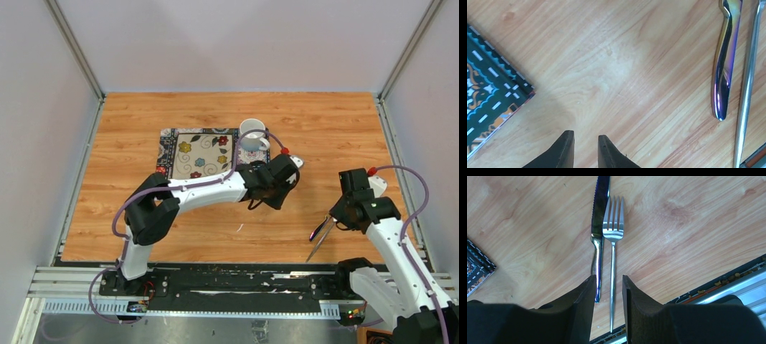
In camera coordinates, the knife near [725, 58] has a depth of 20.9 cm.
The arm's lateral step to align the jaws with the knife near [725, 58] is 12.5 cm to the right.
